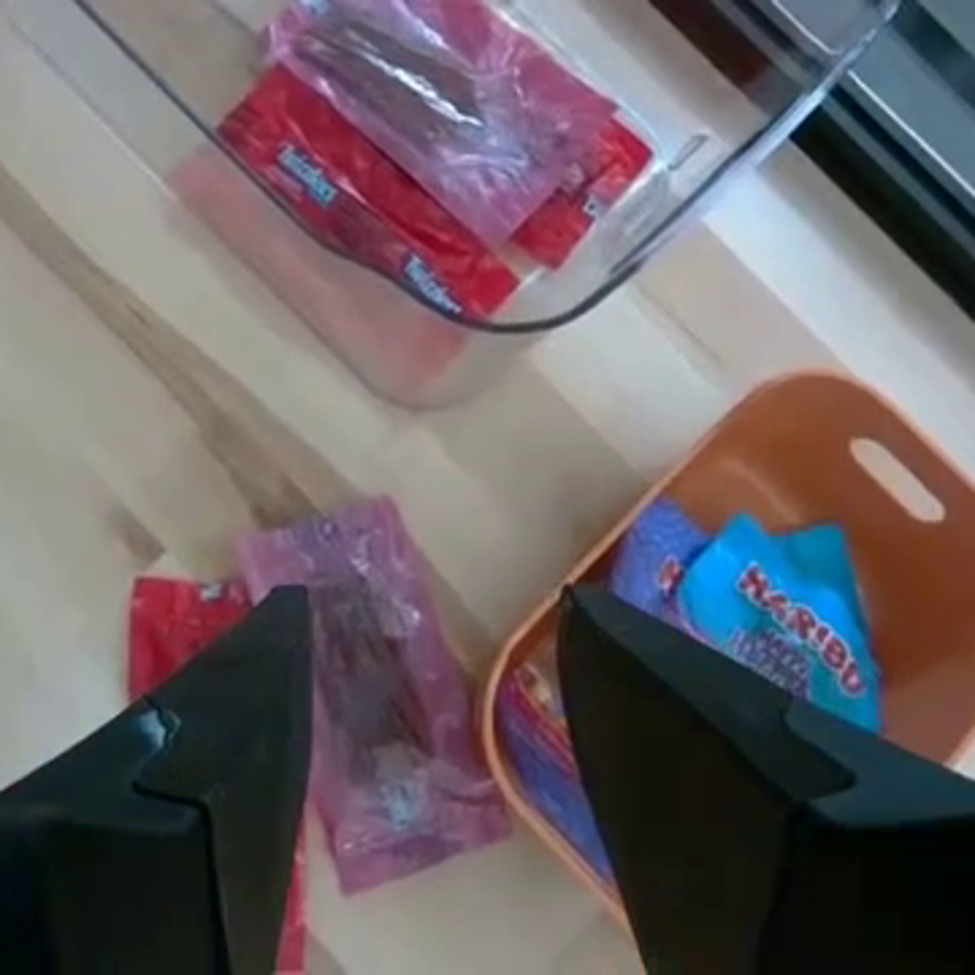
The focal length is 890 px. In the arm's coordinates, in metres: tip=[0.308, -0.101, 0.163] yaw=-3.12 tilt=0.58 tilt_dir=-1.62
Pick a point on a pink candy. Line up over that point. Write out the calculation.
Pink candy: at (380, 691)
Going straight down, the gripper lands at: (382, 661)
Gap right in the image ≈ 0.000 m
Gap up in the image ≈ -0.009 m
Image right, in the arm's axes = (cos(yaw), sin(yaw)) = (cos(-3.12), sin(-3.12)) = (-1.000, -0.022)
Image up, in the arm's axes = (-sin(yaw), cos(yaw)) = (0.022, -1.000)
Move = gap right × image right + gap up × image up = 0.000 × (-1.000, -0.022) + (-0.009) × (0.022, -1.000) = (0.000, 0.009) m
New position = tip + move = (0.308, -0.101) + (0.000, 0.009) = (0.308, -0.092) m
Length of the move = √(0.000² + 0.009²) = 0.009 m
Lined up already (within 0.02 m)? 0.009 < 0.02, so yes
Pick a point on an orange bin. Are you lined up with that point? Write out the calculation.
Orange bin: at (922, 681)
Going straight down, the gripper lands at: (382, 661)
Gap right in the image ≈ 0.160 m
Gap up in the image ≈ -0.005 m
Image right, in the arm's axes = (cos(yaw), sin(yaw)) = (cos(-3.12), sin(-3.12)) = (-1.000, -0.022)
Image up, in the arm's axes = (-sin(yaw), cos(yaw)) = (0.022, -1.000)
Move = gap right × image right + gap up × image up = 0.160 × (-1.000, -0.022) + (-0.005) × (0.022, -1.000) = (-0.160, 0.001) m
New position = tip + move = (0.308, -0.101) + (-0.160, 0.001) = (0.148, -0.100) m
Length of the move = √((-0.160)² + 0.001²) = 0.160 m
Lined up (within 0.02 m)? 0.160 ≥ 0.02, so no
